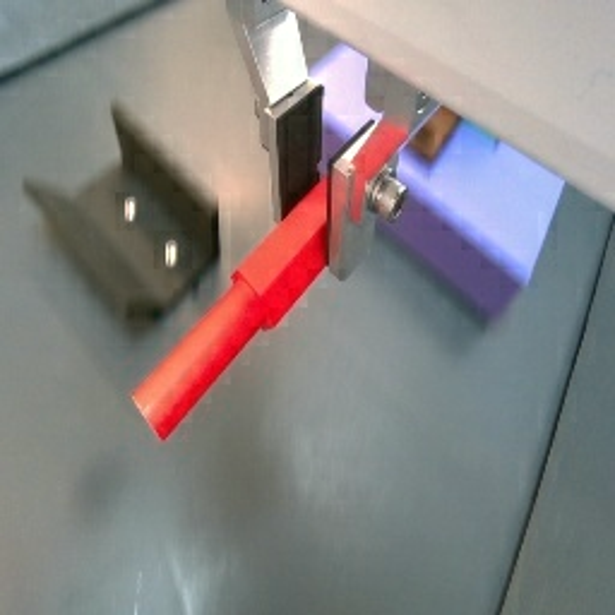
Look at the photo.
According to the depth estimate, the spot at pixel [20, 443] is 237 millimetres from the camera.
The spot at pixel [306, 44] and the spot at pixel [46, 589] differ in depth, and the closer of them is the spot at pixel [46, 589].
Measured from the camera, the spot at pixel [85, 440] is 243 millimetres away.
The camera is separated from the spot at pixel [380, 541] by 244 millimetres.
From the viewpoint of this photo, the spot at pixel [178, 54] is 424 millimetres away.
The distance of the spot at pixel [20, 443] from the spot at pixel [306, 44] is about 430 millimetres.
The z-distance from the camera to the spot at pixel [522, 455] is 282 millimetres.
